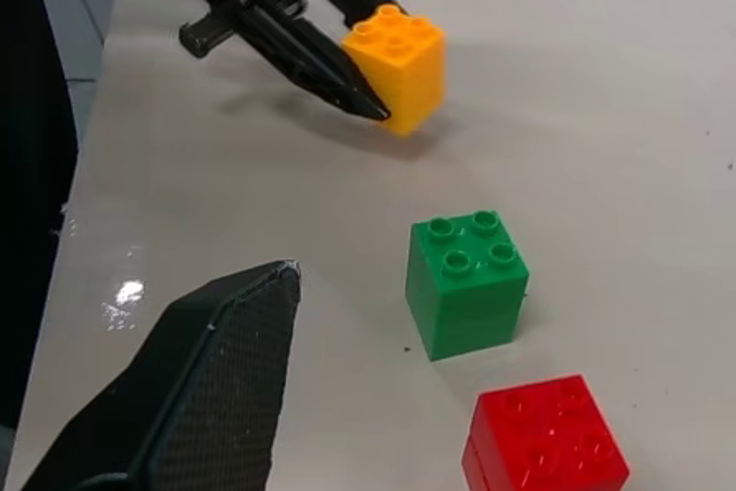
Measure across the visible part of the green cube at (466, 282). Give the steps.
Actual size ≈ 4.4 cm
Edge pixels: (452, 219), (482, 348)
Size in the image = √((482 - 452)² + (348 - 219)²) = 132 px
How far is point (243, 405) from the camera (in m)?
0.077
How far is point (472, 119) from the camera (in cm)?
31.2
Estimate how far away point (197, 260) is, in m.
0.230
